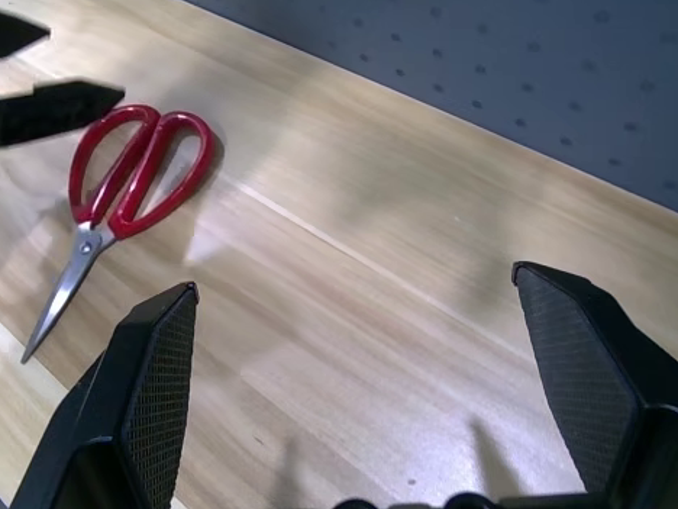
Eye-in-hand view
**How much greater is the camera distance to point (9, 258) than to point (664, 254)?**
0.047m

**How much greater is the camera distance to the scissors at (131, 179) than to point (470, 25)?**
0.065m

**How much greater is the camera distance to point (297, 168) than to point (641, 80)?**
0.080m

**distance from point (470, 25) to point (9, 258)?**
0.283m

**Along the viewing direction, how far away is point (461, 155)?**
0.316m

